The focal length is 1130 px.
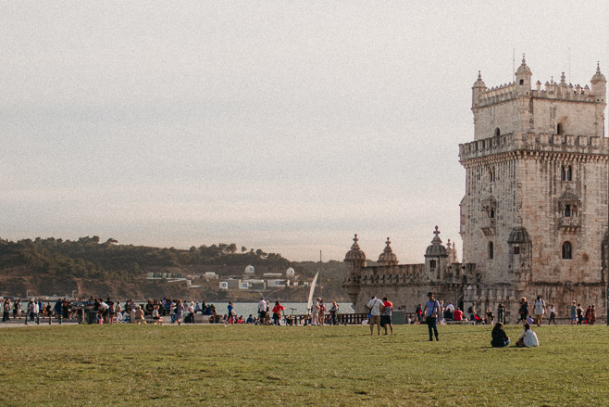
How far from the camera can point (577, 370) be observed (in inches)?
921

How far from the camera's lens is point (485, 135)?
75590 millimetres

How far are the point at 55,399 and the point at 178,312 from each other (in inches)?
1389

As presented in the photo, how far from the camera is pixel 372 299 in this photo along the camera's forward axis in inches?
1502

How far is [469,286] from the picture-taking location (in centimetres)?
7181

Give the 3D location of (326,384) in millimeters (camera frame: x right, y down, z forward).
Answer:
(417, 3418, 21603)

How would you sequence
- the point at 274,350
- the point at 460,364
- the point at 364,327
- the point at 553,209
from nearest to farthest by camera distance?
the point at 460,364 < the point at 274,350 < the point at 364,327 < the point at 553,209

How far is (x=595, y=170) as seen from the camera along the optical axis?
235 feet

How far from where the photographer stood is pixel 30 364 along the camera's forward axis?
26.2 metres

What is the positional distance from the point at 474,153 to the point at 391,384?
5435cm

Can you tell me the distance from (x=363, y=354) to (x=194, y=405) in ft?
32.9

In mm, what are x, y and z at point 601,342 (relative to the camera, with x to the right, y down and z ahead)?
(8519, 3989, 32379)

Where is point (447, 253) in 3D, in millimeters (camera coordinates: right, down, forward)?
(9606, 3358, 75906)

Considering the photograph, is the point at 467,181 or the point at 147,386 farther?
the point at 467,181

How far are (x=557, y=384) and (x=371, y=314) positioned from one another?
58.4ft

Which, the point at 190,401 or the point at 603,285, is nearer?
the point at 190,401

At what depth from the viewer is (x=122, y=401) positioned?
64.2 ft

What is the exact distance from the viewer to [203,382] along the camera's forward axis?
22.3 metres

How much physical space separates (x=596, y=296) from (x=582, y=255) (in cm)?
280

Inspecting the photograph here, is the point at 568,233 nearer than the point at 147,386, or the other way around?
the point at 147,386

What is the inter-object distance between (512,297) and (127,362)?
4563 centimetres

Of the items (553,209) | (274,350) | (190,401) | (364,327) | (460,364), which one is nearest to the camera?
(190,401)

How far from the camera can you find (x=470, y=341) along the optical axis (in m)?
34.0
